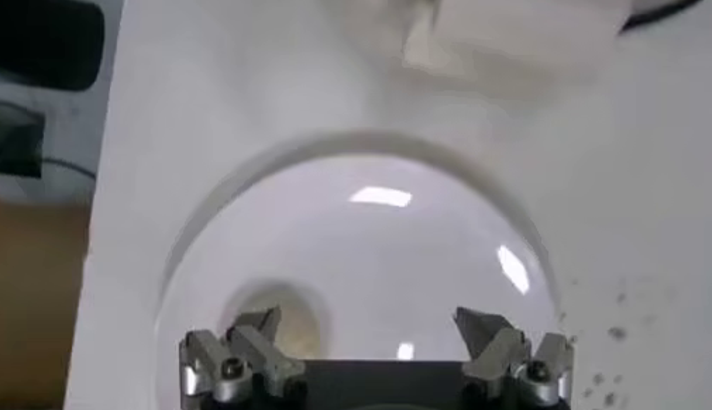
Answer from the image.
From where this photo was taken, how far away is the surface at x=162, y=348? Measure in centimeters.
34.5
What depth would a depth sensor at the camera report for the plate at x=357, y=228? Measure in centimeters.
37.3
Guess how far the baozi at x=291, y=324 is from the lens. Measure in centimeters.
36.8
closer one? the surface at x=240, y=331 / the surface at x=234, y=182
surface at x=240, y=331
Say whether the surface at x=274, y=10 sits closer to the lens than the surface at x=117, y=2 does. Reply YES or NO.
YES
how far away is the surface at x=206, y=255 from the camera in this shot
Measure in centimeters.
35.0
